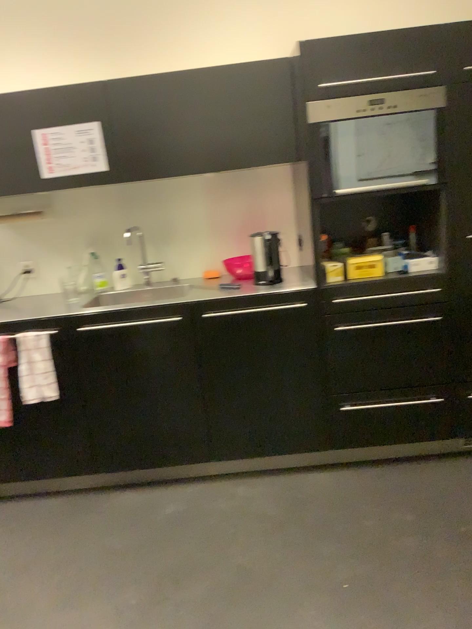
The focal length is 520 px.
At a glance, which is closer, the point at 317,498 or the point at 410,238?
the point at 317,498

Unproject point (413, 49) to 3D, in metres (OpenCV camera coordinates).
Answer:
(0.70, -1.01, 2.06)

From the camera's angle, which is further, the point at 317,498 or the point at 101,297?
the point at 101,297

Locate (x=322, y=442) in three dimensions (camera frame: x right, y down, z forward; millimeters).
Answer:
(411, 636, 2475)

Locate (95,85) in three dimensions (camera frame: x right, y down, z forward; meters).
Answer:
(-0.62, -1.00, 2.36)

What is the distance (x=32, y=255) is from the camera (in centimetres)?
288

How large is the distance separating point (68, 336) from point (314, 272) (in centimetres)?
115

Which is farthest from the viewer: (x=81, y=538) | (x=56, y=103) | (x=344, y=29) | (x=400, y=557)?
(x=344, y=29)

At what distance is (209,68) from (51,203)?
42.6 inches

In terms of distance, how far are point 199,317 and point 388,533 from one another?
115cm

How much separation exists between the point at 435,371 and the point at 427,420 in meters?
0.24

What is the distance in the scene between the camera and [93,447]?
8.08 ft

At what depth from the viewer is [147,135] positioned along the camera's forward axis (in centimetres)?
238

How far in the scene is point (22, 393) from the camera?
235cm

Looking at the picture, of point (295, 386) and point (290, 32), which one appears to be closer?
point (295, 386)

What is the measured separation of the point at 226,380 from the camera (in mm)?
2383

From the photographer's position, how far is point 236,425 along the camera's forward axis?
244cm

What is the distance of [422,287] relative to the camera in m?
2.30

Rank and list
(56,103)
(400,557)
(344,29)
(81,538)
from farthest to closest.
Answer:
(344,29), (56,103), (81,538), (400,557)

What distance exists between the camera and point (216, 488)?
245cm

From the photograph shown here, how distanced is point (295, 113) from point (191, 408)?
1358 mm

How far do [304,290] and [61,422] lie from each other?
1287 mm

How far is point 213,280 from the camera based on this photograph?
2828 mm
